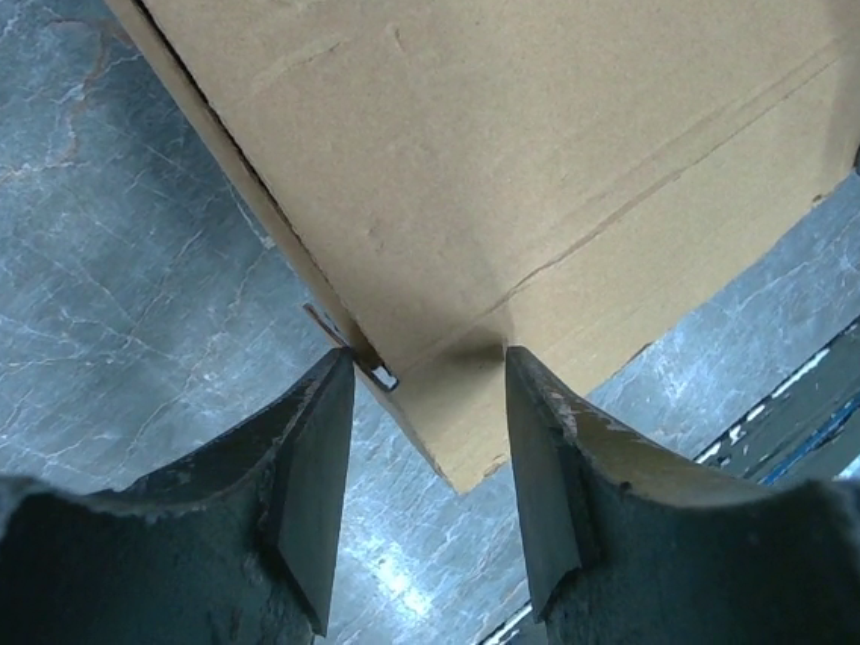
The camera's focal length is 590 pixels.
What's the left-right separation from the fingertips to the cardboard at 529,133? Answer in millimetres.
right 26 millimetres
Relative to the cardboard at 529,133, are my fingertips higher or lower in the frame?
lower
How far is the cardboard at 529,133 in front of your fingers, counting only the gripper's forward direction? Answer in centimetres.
roughly 3.5 centimetres
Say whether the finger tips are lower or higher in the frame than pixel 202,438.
higher
